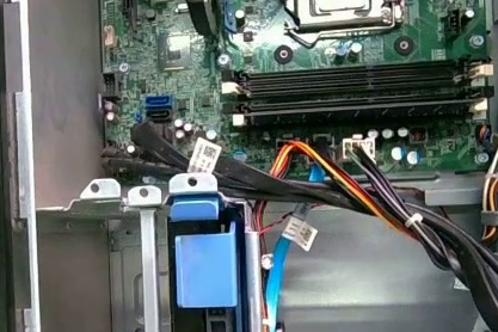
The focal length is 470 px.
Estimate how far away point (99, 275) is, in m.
0.310
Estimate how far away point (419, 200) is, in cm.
30.5
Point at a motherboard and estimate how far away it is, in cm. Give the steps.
Pixel: (250, 47)
Endpoints: (103, 56), (489, 56)
Apparent size = 489 − 103 = 386 px
True size ≈ 24.5 cm
Distance = focal length × true size / apparent size = 470 × 24.5 / 386 = 29.8 cm
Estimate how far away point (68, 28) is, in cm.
26.9
